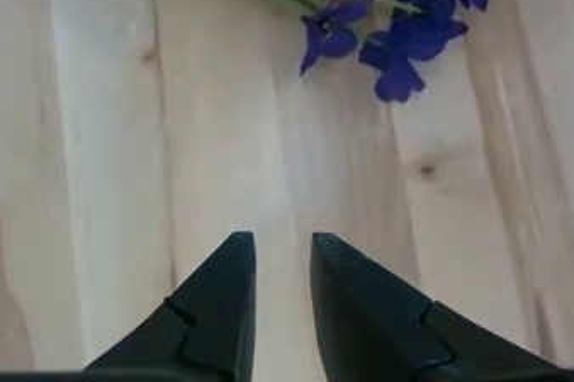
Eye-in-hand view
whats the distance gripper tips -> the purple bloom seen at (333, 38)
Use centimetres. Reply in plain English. The straight-line distance between the gripper tips and the purple bloom seen at (333, 38) is 12.5 centimetres.
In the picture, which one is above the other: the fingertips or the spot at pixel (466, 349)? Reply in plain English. In the picture, the fingertips are above the spot at pixel (466, 349).
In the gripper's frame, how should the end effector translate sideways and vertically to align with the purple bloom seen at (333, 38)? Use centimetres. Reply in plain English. To line the gripper up with the purple bloom seen at (333, 38) in its own frame, it should move 2.4 centimetres to the right and 2.8 centimetres up.
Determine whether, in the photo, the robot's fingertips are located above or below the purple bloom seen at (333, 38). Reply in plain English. The robot's fingertips appear below the purple bloom seen at (333, 38) in the photo.
